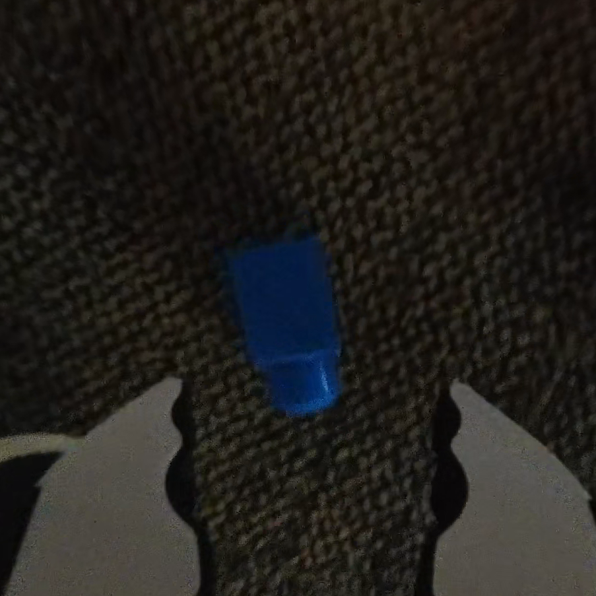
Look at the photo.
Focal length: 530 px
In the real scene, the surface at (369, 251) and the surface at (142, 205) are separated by 0.088 metres, point to point.
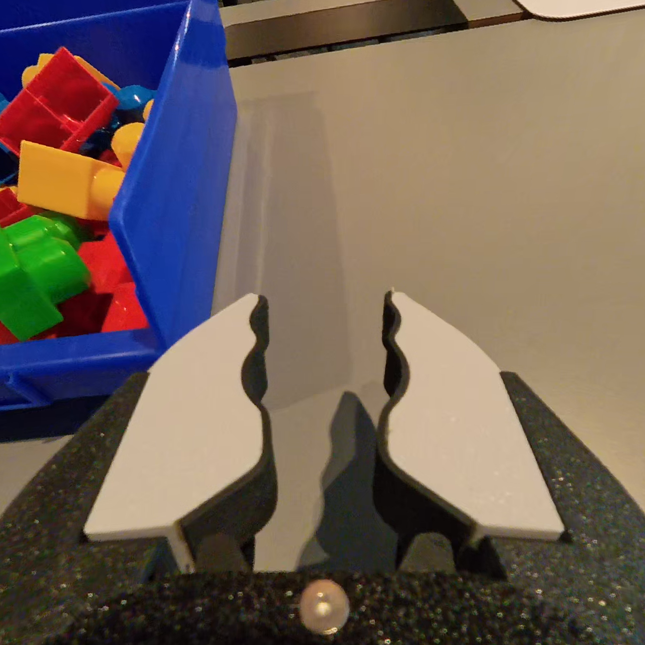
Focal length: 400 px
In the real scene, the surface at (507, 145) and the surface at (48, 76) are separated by 0.288 metres, point to point.
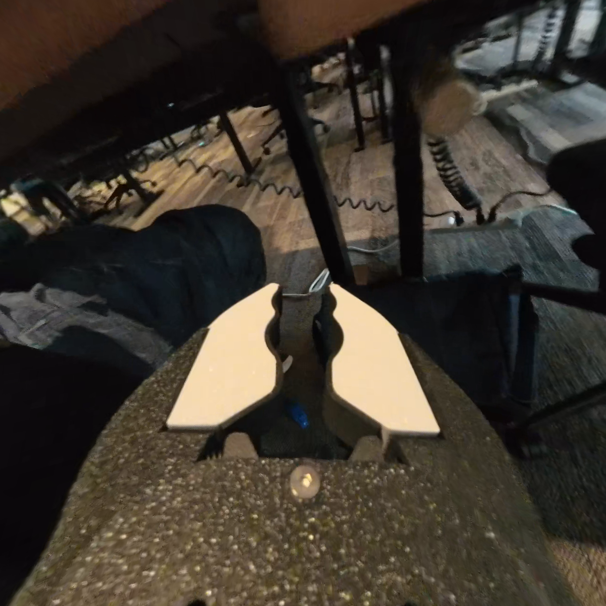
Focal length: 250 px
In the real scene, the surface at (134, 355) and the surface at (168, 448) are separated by 0.272 metres, point to point.
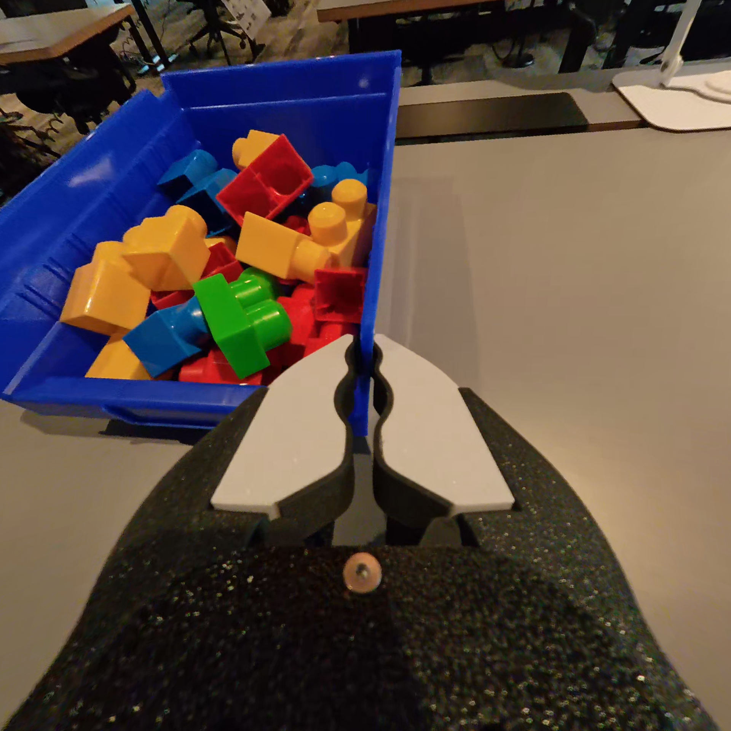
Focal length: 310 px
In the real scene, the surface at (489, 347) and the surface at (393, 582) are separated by 0.190 metres, point to point.
